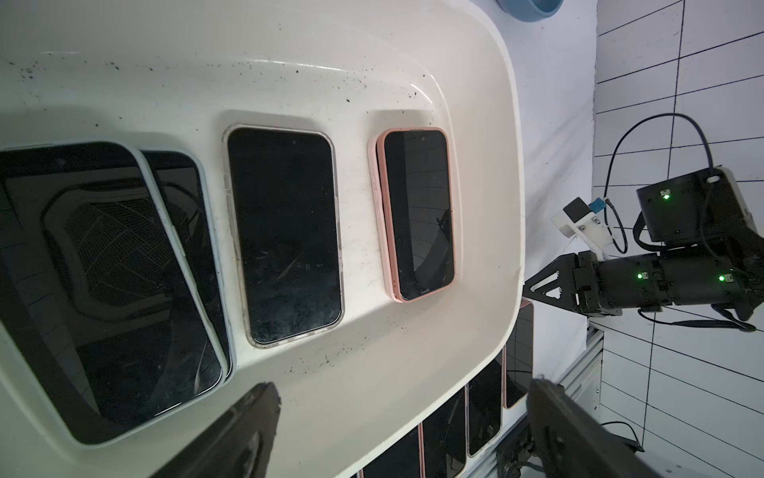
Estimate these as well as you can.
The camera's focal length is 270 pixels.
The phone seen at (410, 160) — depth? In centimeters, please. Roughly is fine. approx. 25 cm
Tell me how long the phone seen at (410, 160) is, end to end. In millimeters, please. approx. 154 mm
